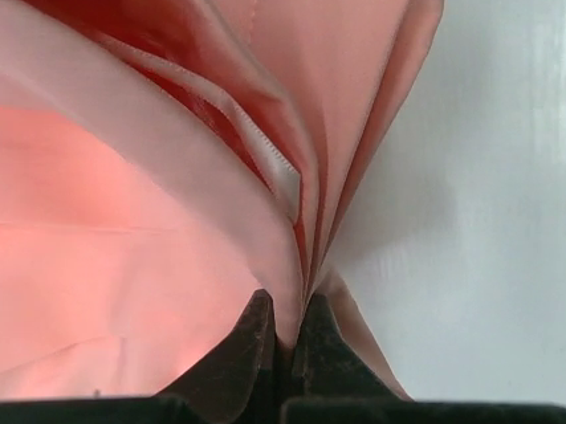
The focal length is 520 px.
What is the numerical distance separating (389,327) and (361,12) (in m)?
0.138

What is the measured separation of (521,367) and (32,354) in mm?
216

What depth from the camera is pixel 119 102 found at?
0.458 feet

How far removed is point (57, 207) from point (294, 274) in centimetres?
11.2

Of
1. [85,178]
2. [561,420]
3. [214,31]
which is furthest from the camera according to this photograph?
[85,178]

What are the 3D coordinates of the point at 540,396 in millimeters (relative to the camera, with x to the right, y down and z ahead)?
(119, 86, 228)

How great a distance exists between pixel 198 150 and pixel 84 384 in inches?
5.30

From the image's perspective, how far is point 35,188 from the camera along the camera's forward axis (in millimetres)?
198

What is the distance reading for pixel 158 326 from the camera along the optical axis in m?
0.210

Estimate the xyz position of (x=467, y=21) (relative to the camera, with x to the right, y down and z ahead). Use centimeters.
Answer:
(6.3, -6.5, 17.8)

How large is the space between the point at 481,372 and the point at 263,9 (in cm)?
18.1

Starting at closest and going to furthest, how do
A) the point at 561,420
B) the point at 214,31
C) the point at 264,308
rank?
the point at 561,420 < the point at 264,308 < the point at 214,31

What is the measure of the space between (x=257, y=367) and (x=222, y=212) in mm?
59

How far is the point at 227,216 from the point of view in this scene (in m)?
0.140

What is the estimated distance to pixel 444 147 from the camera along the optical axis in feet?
0.644

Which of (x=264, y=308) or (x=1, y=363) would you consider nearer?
(x=264, y=308)

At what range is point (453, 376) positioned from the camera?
0.235 metres

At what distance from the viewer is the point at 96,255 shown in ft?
0.681

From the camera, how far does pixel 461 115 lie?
0.190m

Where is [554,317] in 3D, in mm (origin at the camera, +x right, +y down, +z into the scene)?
(116, 45, 212)

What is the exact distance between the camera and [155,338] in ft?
0.693

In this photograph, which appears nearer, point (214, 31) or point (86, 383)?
point (214, 31)

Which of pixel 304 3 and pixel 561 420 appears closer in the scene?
pixel 561 420
